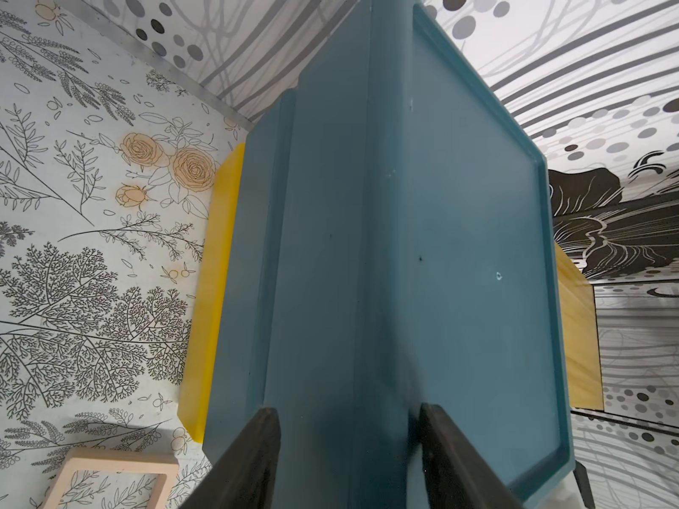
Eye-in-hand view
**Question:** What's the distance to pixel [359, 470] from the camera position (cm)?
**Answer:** About 7.5 cm.

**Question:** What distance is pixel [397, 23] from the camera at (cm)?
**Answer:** About 11.6 cm.

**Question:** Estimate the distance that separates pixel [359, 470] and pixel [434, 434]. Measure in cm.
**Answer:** About 2.3 cm.

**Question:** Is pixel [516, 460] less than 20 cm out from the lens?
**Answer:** Yes.

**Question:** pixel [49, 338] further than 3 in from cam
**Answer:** Yes.

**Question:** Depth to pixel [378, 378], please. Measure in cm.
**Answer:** About 7.9 cm.

